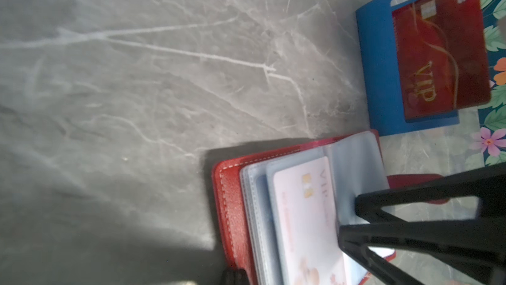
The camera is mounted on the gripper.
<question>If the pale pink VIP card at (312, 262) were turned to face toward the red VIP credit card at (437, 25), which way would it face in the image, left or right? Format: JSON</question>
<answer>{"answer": "right"}</answer>
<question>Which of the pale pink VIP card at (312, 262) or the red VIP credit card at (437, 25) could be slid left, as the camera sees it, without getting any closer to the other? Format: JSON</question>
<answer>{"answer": "the pale pink VIP card"}</answer>
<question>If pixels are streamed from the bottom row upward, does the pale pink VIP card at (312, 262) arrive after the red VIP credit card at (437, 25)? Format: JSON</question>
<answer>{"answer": "no"}</answer>
